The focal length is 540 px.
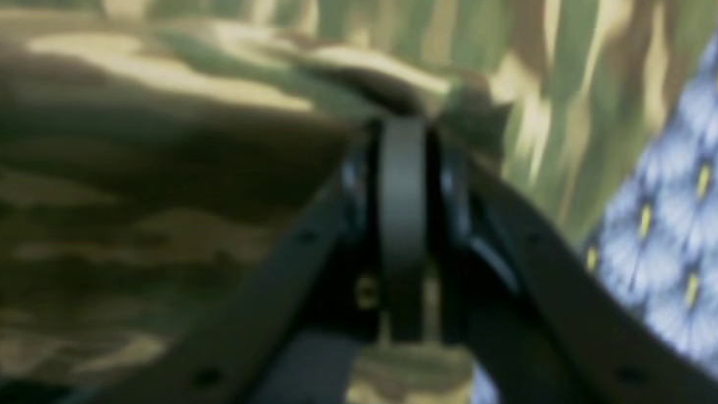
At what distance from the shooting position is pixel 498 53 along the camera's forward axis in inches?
7.64

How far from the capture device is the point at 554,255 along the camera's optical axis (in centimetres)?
7.6

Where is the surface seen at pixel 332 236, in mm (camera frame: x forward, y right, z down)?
(84, -4, 5)

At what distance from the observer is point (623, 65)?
18.9cm

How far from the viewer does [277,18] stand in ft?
0.670

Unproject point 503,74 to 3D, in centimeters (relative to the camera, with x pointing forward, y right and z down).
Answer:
(19.4, 5.5, -4.8)

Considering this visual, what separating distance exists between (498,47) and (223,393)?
0.559 ft

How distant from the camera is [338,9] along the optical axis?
20.1 centimetres

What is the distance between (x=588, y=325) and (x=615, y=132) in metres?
0.152

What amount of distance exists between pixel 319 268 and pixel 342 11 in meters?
0.148

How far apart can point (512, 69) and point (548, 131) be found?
0.088 feet

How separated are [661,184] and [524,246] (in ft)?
0.473

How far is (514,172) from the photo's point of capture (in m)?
0.196

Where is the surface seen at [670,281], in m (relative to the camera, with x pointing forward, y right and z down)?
(0.191, 0.119, 0.030)

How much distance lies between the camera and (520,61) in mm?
193

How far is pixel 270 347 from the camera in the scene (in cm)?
6.3

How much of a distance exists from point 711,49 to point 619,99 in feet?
0.129

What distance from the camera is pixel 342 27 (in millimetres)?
202
